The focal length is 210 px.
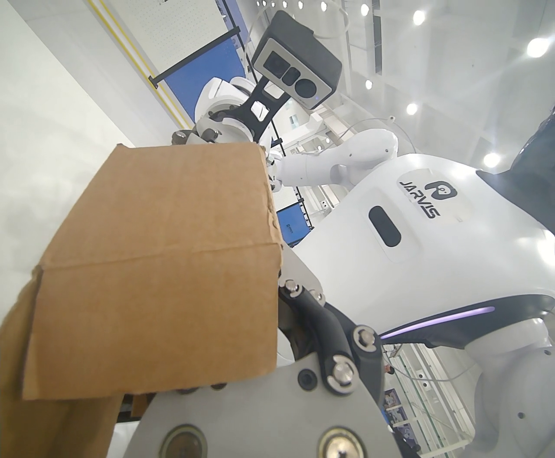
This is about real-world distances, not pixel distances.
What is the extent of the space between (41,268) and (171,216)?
0.042m

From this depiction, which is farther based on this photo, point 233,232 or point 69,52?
point 69,52

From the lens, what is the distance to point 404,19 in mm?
3375

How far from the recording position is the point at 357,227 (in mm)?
320

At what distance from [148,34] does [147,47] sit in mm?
132

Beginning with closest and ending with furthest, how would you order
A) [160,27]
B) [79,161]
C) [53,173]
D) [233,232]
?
[233,232]
[53,173]
[79,161]
[160,27]

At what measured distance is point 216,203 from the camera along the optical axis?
0.270 ft

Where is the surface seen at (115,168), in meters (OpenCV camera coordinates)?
(-0.072, -0.031, 0.098)

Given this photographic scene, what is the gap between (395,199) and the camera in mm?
276

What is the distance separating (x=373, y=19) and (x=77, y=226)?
6194 mm

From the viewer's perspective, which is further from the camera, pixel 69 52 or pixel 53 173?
pixel 69 52

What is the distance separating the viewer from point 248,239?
69 mm

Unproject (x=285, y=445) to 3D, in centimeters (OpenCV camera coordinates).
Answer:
(0.5, 5.0, 4.6)

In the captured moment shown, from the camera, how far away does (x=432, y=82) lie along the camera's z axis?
3.567 meters

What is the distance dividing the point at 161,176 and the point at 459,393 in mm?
6860

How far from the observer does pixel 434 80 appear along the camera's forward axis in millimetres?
3535

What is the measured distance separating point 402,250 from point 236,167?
0.247 meters

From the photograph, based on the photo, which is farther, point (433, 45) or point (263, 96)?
point (433, 45)

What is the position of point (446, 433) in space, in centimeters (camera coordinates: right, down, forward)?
(407.0, 450.5, 404.7)

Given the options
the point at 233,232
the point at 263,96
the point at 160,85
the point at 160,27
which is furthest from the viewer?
the point at 160,85

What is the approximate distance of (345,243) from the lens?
1.081 ft

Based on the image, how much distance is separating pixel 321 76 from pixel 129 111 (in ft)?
7.393

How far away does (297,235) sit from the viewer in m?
3.951
